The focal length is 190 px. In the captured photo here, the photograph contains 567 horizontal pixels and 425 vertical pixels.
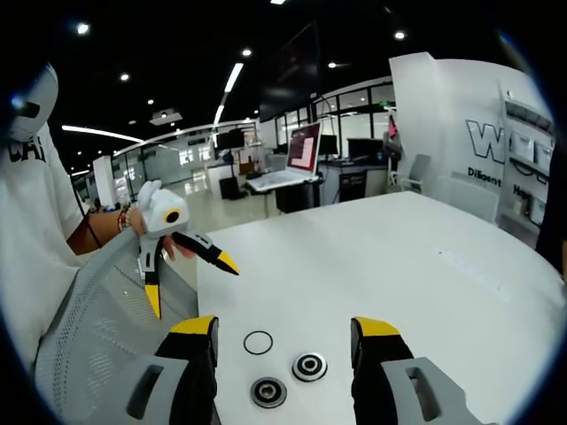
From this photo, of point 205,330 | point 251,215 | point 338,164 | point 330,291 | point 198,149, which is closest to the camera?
point 205,330

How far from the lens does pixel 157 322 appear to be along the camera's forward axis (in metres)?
0.209

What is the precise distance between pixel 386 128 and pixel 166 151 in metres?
5.421

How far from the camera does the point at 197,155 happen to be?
14.952ft

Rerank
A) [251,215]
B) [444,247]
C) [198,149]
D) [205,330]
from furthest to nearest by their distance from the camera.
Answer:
[198,149] → [251,215] → [444,247] → [205,330]

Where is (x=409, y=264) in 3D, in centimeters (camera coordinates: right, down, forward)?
(29.5, 8.7, 36.7)

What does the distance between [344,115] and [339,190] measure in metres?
2.552

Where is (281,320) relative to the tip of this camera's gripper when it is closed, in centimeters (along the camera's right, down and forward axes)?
(-1.0, 8.8, 15.1)

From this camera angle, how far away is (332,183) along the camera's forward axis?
2.130 metres

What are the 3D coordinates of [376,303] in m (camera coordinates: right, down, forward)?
(0.162, 0.134, 0.284)

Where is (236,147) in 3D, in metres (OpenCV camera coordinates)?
(-0.945, -1.543, 3.289)

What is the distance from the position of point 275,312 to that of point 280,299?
32 millimetres

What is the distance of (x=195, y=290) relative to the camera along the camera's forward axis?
0.356m

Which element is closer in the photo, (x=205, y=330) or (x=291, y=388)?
(x=205, y=330)

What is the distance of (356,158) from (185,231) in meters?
2.497

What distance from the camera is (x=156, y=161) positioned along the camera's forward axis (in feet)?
13.627

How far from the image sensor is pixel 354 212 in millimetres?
684

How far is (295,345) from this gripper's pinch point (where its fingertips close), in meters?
0.151

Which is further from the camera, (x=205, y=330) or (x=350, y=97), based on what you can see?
(x=350, y=97)

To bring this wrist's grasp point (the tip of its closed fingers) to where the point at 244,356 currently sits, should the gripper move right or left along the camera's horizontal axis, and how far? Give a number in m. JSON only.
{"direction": "left", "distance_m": 0.061}

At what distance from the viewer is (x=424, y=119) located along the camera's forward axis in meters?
1.472

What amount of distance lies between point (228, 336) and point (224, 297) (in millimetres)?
93

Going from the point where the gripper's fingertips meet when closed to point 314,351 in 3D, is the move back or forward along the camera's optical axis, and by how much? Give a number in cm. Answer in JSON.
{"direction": "forward", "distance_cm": 9.2}

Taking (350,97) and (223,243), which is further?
(350,97)

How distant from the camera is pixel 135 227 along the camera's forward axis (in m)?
0.245

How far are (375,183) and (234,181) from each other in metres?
2.563

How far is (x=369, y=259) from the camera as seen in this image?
1.326 feet
